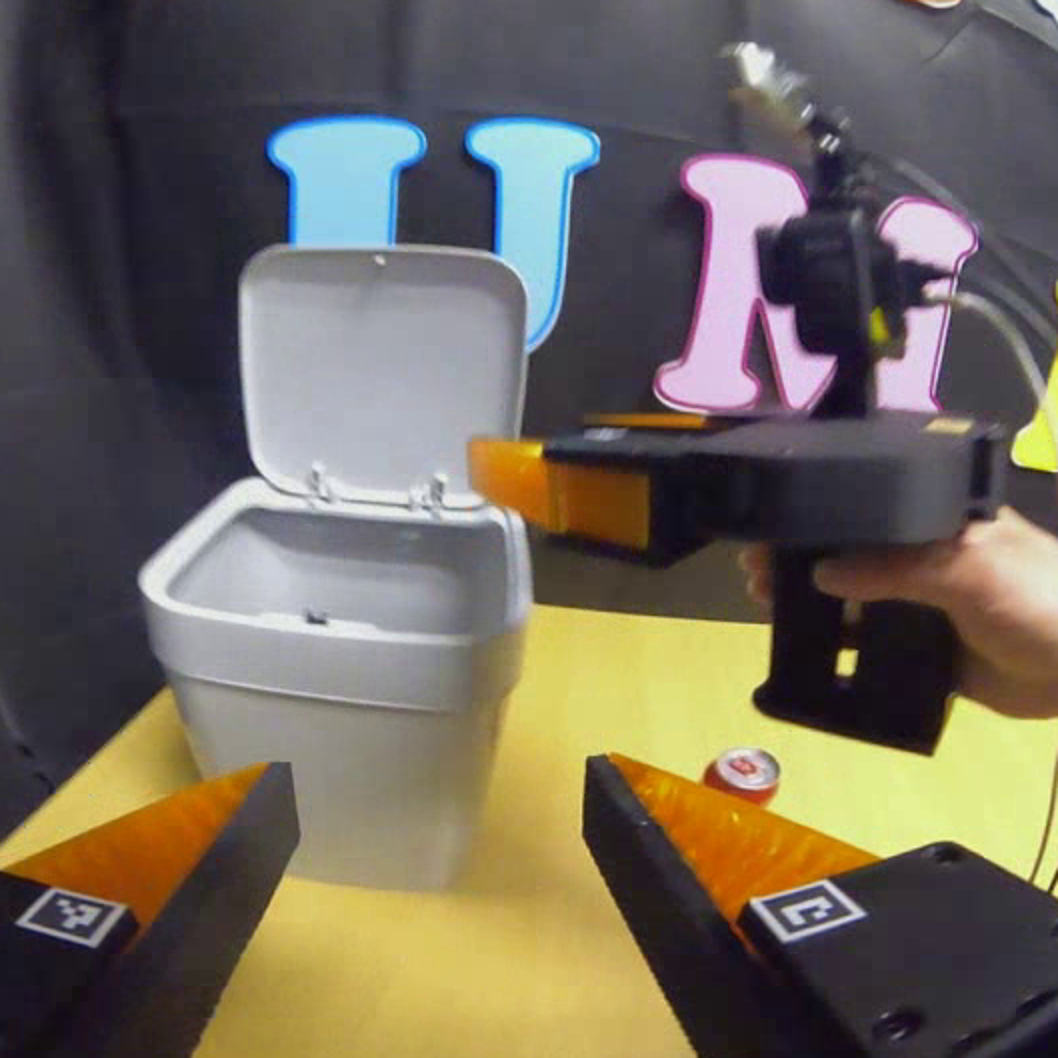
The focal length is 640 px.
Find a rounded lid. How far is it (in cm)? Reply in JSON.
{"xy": [383, 331], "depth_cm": 41.4}
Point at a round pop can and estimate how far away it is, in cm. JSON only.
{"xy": [747, 771], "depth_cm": 40.6}
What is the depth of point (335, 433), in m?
0.452
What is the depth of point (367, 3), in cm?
47.8
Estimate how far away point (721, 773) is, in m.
0.409
